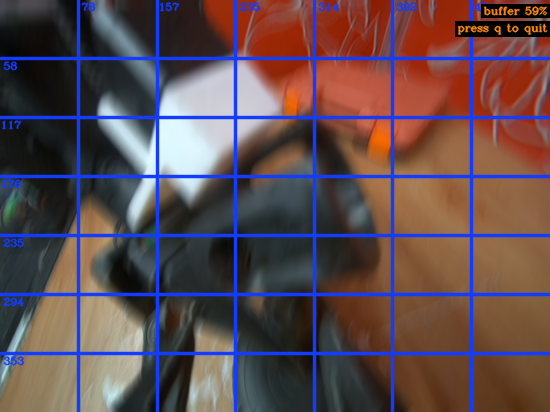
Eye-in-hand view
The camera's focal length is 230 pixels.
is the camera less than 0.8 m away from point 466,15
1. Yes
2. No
1.
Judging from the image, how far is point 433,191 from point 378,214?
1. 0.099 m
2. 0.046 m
1.
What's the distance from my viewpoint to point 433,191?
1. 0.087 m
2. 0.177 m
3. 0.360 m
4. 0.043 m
3.
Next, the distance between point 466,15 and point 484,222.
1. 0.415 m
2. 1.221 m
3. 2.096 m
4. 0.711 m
1.
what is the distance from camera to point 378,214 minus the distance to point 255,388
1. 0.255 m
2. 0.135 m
2.
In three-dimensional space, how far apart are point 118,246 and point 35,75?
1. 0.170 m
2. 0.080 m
2.
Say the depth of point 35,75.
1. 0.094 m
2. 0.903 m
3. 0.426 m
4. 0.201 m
1.
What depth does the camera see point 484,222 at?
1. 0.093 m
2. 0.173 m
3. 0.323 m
3.
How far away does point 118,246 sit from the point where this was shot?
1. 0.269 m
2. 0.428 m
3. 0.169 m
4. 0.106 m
4.
